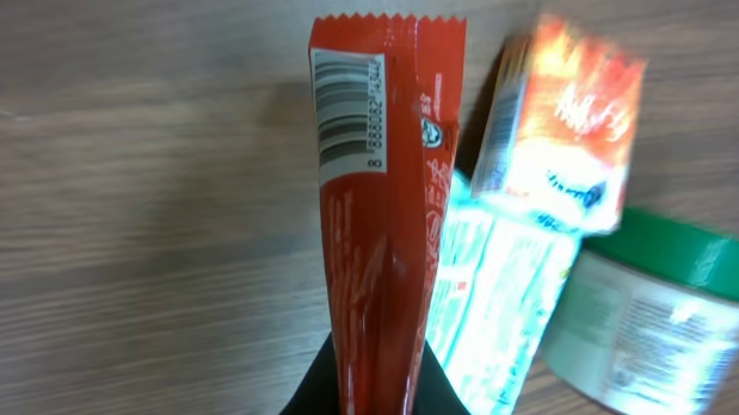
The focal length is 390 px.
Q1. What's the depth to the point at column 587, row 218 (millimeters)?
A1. 162 millimeters

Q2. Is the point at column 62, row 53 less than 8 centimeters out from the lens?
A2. No

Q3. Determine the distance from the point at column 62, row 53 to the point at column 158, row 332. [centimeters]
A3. 12.5 centimeters

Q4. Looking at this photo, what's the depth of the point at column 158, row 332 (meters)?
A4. 0.182 meters

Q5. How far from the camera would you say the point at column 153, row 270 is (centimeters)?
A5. 17.4 centimeters

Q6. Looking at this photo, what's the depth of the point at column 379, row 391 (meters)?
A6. 0.060 meters

